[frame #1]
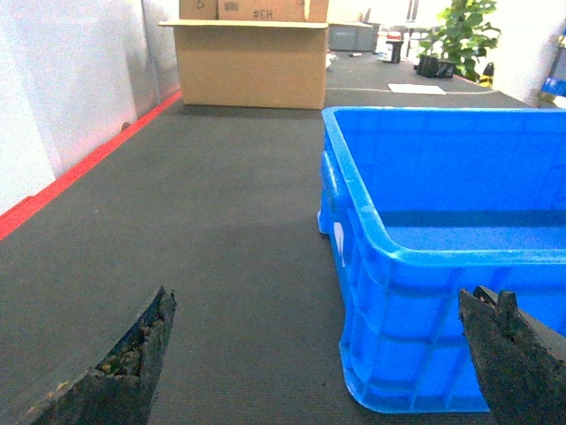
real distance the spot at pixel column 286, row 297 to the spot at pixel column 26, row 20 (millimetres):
645
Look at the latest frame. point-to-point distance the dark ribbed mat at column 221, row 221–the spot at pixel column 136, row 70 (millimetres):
708
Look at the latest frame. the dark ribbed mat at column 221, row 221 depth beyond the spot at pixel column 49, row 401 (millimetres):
483
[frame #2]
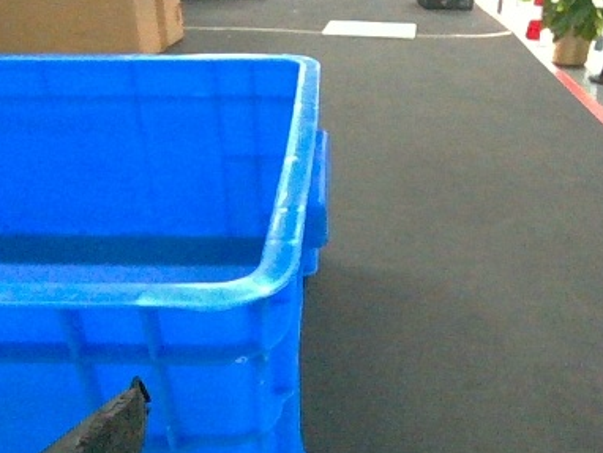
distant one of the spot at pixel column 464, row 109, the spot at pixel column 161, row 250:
spot at pixel column 464, row 109
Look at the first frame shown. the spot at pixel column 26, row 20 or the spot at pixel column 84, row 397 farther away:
spot at pixel column 26, row 20
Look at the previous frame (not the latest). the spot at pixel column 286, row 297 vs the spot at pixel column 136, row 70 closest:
spot at pixel column 286, row 297
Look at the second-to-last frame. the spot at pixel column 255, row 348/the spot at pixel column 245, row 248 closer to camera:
spot at pixel column 255, row 348
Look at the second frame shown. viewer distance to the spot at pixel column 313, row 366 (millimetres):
429
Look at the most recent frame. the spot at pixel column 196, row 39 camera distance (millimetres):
1328
